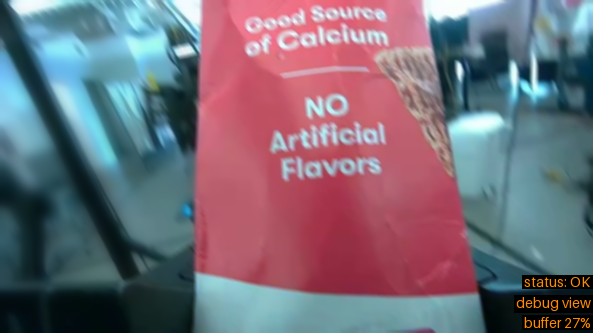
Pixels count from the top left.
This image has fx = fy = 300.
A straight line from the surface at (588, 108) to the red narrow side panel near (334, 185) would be 4.79 m long.
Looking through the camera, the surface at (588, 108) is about 3.40 m away.
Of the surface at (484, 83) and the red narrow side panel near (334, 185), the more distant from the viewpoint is the surface at (484, 83).
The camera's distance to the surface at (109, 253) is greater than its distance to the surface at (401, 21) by 0.67 m.
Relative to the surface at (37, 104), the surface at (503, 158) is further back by 2.04 m.
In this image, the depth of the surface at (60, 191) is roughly 3.25 m.
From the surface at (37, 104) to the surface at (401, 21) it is 0.79 m.
